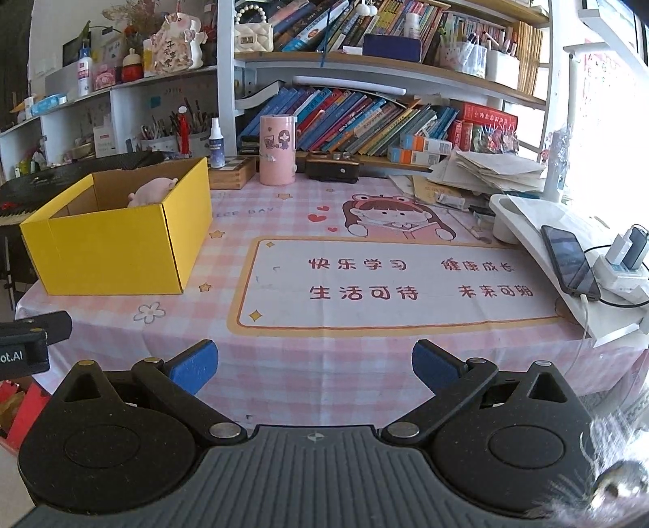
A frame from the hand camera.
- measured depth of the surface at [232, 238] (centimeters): 46
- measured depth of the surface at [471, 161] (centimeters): 64
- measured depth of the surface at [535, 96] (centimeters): 60
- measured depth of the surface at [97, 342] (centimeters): 30
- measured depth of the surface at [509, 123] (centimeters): 73
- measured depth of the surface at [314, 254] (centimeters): 43
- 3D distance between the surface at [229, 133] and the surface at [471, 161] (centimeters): 62
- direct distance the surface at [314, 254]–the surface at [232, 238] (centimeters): 14
